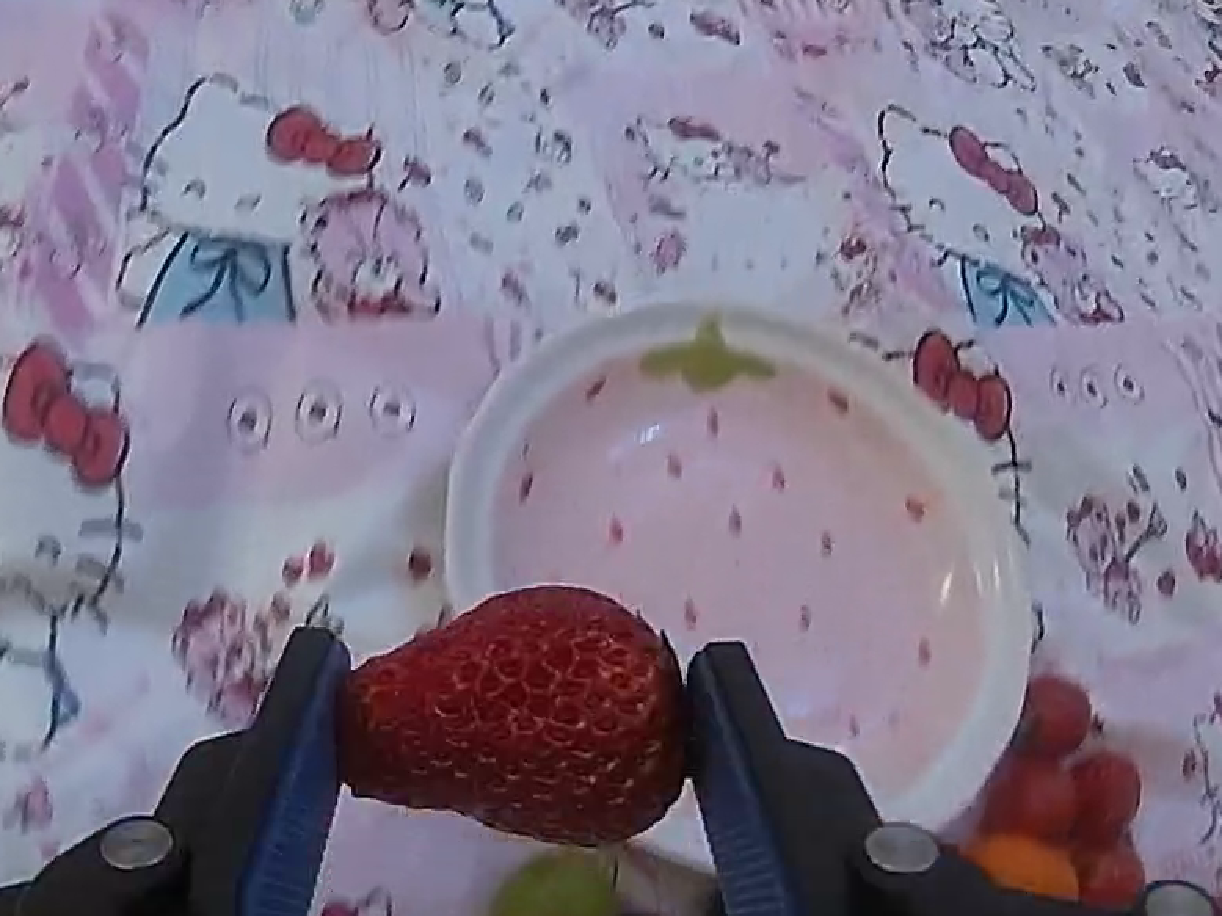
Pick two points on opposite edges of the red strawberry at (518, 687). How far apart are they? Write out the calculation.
True size ≈ 3.1 cm
Endpoints: (501, 830), (531, 589)
Size in pixels = √((531 - 501)² + (830 - 589)²) = 243 px
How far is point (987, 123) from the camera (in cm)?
46.3
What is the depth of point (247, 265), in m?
0.31
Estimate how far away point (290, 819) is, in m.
0.09
